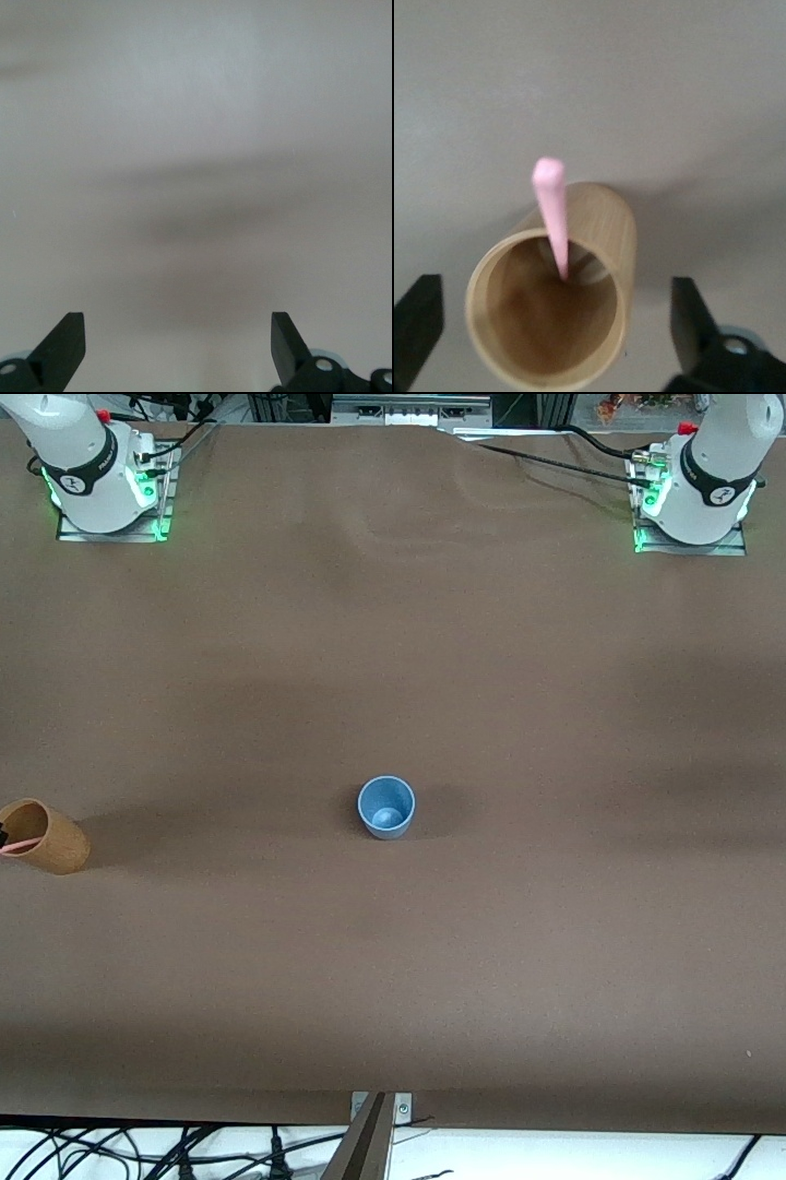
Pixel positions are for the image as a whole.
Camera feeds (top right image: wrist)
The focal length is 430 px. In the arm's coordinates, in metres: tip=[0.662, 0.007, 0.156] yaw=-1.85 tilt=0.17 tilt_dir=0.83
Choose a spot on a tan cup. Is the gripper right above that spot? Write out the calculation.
Tan cup: pixel (552, 342)
Where the gripper would land: (604, 205)
Error right in the image ≈ -0.022 m
Error up in the image ≈ -0.061 m
Image right, in the arm's axes = (cos(yaw), sin(yaw)) = (cos(-1.85), sin(-1.85)) = (-0.276, -0.961)
Image up, in the arm's axes = (-sin(yaw), cos(yaw)) = (0.961, -0.276)
Move = error right * image right + error up * image up = -0.022 * (-0.276, -0.961) + (-0.061) * (0.961, -0.276) = (-0.053, 0.038) m
Goal = tip + move = (0.662, 0.007) + (-0.053, 0.038) = (0.609, 0.045) m
Distance to move = sqrt((-0.053)^2 + 0.038^2) = 0.065 m
Lined up (within 0.02 m)? 0.065 >= 0.02, so no
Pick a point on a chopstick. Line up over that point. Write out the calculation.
Chopstick: pixel (549, 206)
Where the gripper would land: (604, 205)
Error right in the image ≈ 0.003 m
Error up in the image ≈ 0.039 m
Image right, in the arm's axes = (cos(yaw), sin(yaw)) = (cos(-1.85), sin(-1.85)) = (-0.276, -0.961)
Image up, in the arm's axes = (-sin(yaw), cos(yaw)) = (0.961, -0.276)
Move = error right * image right + error up * image up = 0.003 * (-0.276, -0.961) + 0.039 * (0.961, -0.276) = (0.037, -0.014) m
Goal = tip + move = (0.662, 0.007) + (0.037, -0.014) = (0.699, -0.007) m
Distance to move = sqrt(0.037^2 + (-0.014)^2) = 0.040 m
Lined up already (within 0.02 m)? 0.040 >= 0.02, so no
